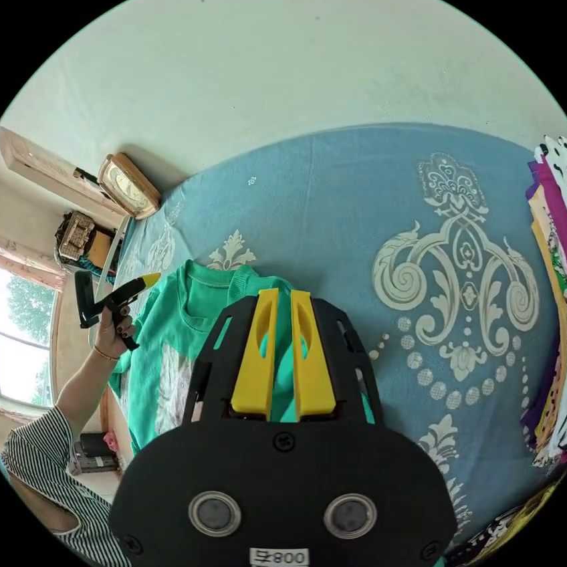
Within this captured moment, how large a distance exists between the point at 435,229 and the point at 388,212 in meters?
0.086

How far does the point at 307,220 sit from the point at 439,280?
0.258 meters

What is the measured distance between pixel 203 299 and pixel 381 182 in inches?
18.83

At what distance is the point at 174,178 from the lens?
0.833 meters

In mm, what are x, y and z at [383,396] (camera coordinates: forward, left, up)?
(210, -142, -156)

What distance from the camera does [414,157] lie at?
0.914ft

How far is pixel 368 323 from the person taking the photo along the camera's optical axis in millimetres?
255

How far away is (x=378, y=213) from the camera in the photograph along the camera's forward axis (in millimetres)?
291

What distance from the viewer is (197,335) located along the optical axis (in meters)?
0.422

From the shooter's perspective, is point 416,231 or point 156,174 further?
point 156,174

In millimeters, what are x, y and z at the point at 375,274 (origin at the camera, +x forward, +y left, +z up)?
(270, -143, 16)

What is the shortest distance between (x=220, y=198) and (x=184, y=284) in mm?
293

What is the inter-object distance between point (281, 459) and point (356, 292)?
268 mm

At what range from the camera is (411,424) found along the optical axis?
0.175 m

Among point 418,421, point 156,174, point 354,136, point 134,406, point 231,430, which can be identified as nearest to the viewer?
point 231,430

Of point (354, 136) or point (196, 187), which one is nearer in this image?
point (354, 136)

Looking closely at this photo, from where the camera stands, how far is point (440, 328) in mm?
199

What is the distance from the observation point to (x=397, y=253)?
26.0 cm

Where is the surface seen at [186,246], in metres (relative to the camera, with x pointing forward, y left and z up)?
(0.581, 0.330, 0.130)

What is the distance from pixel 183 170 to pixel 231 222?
1.966 ft

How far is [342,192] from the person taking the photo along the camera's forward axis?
0.337 metres

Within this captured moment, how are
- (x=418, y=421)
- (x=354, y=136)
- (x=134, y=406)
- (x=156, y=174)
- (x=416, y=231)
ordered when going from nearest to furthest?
(x=418, y=421)
(x=416, y=231)
(x=354, y=136)
(x=134, y=406)
(x=156, y=174)

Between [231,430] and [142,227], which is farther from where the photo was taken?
[142,227]
